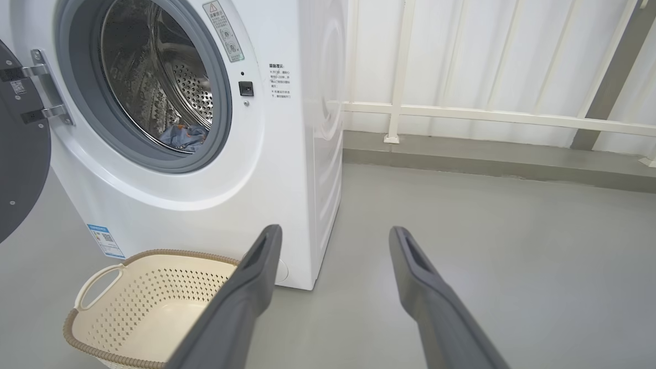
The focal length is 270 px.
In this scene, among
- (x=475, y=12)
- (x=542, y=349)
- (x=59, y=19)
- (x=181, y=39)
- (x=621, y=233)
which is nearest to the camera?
(x=59, y=19)

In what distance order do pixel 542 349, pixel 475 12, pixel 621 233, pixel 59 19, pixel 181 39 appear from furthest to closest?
pixel 475 12 → pixel 621 233 → pixel 181 39 → pixel 542 349 → pixel 59 19

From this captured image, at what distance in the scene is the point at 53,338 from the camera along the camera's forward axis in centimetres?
53.1

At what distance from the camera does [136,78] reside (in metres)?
0.633

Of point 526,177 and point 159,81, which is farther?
point 526,177

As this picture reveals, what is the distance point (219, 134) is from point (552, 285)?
833 millimetres

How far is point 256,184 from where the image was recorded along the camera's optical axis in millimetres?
487

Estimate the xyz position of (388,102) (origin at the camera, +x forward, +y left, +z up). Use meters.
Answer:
(1.247, -0.274, 0.376)

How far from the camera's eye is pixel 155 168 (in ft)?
1.758

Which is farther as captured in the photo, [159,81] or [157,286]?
[159,81]

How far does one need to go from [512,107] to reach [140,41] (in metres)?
1.352

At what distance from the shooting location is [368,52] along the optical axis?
1.162 metres

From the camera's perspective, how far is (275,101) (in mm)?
403

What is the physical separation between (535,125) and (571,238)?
666mm

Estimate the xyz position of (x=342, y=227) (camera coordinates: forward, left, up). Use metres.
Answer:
(0.860, -0.045, -0.134)

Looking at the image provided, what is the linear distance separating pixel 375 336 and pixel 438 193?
0.672 meters

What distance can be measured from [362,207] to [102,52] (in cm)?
78.8

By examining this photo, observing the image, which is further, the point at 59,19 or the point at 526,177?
the point at 526,177

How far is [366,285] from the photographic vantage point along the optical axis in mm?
657

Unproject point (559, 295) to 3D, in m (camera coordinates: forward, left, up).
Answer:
(0.631, -0.549, -0.264)

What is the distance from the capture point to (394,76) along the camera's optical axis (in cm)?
118.9

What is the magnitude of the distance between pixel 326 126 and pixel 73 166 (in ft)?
1.759

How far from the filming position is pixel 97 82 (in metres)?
0.501
